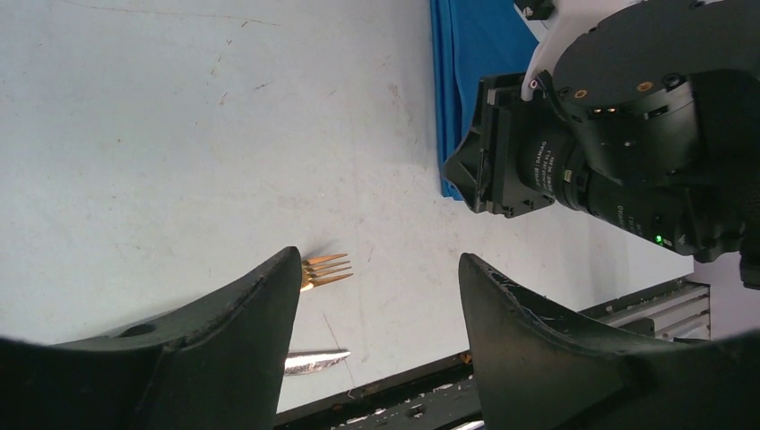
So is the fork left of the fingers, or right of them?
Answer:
Left
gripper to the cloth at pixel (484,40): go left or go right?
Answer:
Right
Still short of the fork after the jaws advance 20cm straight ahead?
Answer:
No
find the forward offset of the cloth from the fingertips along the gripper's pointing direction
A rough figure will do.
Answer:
33cm
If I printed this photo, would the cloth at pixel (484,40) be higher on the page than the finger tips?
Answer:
Yes
